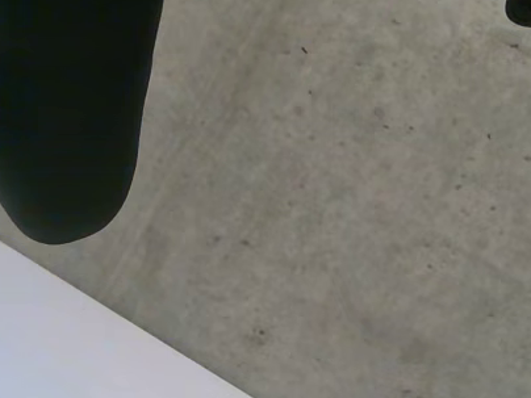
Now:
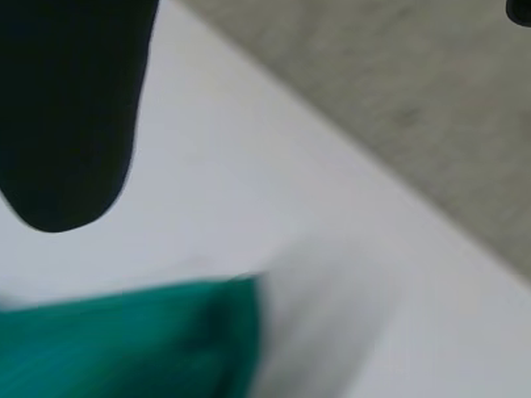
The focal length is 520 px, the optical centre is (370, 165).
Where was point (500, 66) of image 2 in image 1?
[335, 280]
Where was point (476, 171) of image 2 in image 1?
[329, 379]
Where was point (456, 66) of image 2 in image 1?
[298, 284]
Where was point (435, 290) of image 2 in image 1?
out of view
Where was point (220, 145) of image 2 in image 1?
out of view
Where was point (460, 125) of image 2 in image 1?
[308, 337]
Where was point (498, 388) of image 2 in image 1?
out of view
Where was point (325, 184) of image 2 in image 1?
out of view
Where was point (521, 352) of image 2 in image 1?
out of view
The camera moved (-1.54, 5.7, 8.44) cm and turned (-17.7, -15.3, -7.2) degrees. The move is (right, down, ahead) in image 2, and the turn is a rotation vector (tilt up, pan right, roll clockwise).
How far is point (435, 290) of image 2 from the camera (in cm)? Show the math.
Match in image 1: out of view, so can't triangulate
Estimated depth ~ 51.4 cm
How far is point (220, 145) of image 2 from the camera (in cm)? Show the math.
Match in image 1: out of view, so can't triangulate
Estimated depth ~ 49.5 cm
